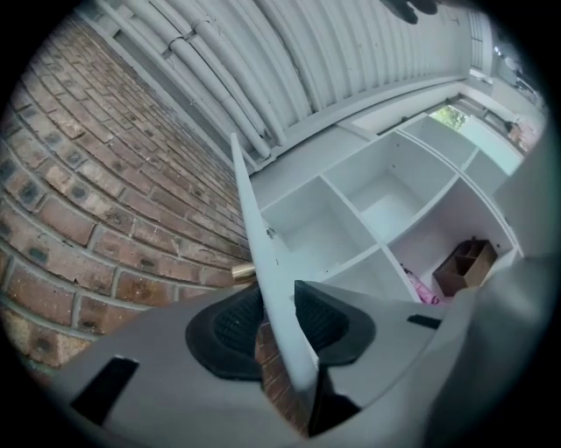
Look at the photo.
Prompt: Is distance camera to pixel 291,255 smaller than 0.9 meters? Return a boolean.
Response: true

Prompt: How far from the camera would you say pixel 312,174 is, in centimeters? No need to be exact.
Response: The depth is 94 centimeters.

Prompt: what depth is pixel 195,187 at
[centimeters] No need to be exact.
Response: Its depth is about 44 centimeters.

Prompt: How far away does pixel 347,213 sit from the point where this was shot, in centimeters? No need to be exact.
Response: Maybe 39 centimeters.

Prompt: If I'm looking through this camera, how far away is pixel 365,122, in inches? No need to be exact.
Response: It's 40 inches away.

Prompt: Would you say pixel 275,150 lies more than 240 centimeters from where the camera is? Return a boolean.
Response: false

